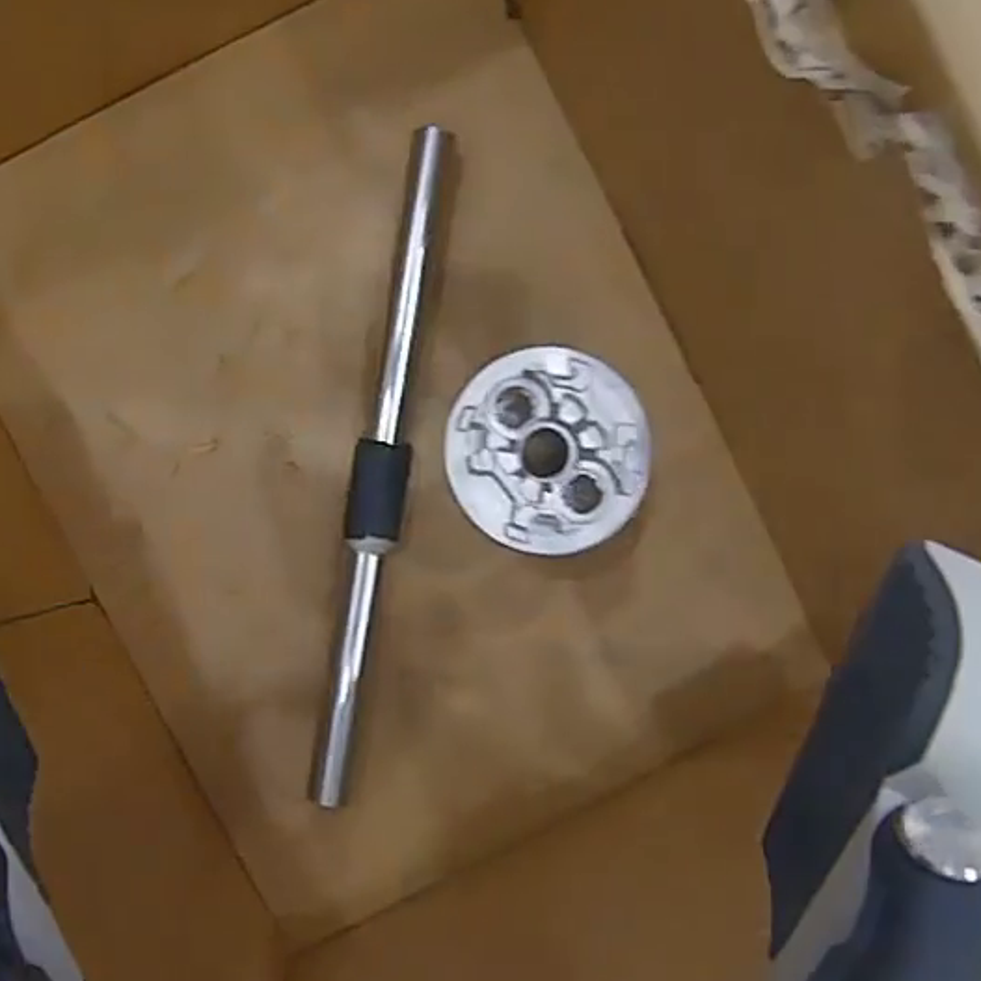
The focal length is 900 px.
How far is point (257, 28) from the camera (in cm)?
29.8
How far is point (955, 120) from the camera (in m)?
0.152
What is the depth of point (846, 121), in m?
0.167
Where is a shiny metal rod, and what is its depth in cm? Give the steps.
Pixel: (376, 527)
Opposite edges: (334, 806), (427, 126)
Apparent span = √((427 - 334)² + (806 - 126)²) = 686 px
True span ≈ 22.6 cm
Depth = focal length · true span / apparent span = 900 · 22.6 / 686 = 29.7 cm
